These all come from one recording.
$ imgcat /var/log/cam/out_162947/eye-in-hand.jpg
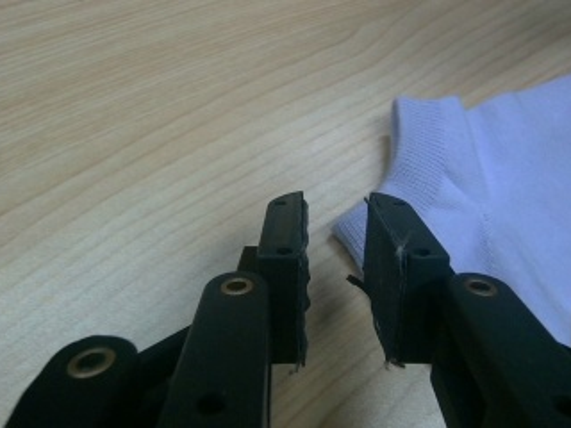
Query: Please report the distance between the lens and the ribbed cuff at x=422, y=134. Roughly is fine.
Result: approximately 134 mm
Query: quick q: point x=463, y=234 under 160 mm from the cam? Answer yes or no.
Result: yes
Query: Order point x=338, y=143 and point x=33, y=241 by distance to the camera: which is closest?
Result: point x=33, y=241
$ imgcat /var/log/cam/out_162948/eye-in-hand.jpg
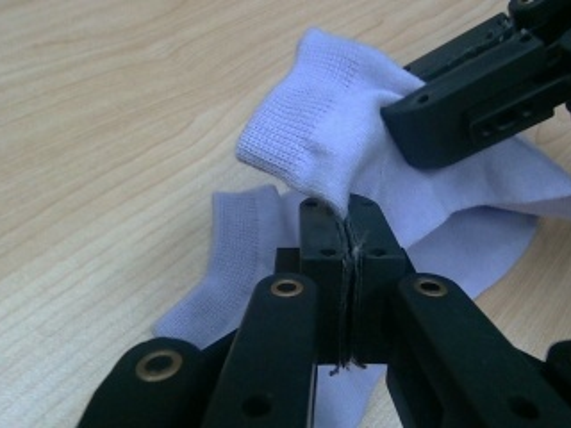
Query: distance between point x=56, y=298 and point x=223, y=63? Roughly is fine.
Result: approximately 148 mm
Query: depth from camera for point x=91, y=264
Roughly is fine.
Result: approximately 150 mm
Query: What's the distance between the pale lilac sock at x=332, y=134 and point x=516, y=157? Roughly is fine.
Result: approximately 90 mm
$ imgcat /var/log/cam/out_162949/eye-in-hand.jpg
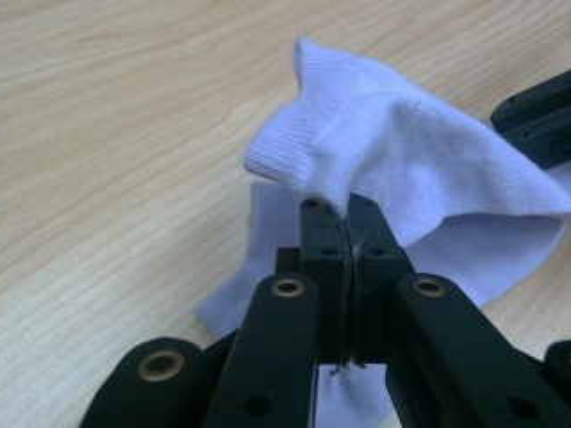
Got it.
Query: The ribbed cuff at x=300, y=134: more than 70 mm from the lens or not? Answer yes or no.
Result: yes
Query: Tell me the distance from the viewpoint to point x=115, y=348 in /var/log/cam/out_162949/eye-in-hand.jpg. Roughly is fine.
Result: approximately 136 mm
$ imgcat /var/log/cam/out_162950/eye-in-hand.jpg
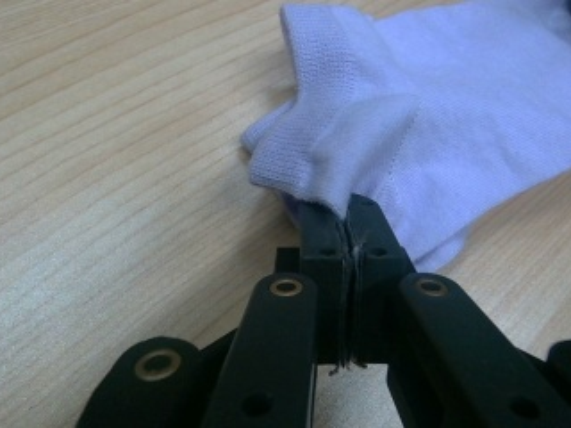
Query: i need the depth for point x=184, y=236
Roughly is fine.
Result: approximately 114 mm
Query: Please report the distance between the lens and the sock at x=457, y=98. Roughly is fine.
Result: approximately 113 mm
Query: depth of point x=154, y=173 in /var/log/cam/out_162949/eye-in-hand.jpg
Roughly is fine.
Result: approximately 177 mm
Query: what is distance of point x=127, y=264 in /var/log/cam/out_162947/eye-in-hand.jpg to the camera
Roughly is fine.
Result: approximately 122 mm
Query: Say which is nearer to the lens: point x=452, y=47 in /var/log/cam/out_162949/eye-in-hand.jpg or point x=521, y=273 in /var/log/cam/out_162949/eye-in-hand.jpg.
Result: point x=521, y=273 in /var/log/cam/out_162949/eye-in-hand.jpg
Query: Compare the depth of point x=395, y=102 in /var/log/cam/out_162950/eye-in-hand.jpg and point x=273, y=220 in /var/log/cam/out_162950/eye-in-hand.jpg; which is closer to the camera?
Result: point x=395, y=102 in /var/log/cam/out_162950/eye-in-hand.jpg
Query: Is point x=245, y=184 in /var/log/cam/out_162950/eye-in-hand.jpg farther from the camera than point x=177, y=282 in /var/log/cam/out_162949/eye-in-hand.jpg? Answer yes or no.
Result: no
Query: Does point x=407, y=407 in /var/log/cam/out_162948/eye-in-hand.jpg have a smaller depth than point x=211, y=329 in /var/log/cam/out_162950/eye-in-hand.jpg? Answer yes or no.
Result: yes
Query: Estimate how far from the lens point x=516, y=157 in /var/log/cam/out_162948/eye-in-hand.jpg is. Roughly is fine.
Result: approximately 135 mm
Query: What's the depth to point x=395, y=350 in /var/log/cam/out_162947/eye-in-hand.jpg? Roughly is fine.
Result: approximately 78 mm
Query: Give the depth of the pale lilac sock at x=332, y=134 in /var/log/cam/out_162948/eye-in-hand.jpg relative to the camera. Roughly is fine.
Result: approximately 82 mm
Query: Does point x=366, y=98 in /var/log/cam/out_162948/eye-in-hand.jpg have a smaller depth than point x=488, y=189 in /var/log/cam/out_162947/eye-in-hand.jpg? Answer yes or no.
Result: yes
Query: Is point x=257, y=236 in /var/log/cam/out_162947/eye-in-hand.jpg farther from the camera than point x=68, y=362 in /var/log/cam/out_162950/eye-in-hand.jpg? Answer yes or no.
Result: yes
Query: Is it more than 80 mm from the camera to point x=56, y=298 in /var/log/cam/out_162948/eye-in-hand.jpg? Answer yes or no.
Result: yes
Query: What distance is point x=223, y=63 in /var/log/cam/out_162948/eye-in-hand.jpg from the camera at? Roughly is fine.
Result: approximately 221 mm
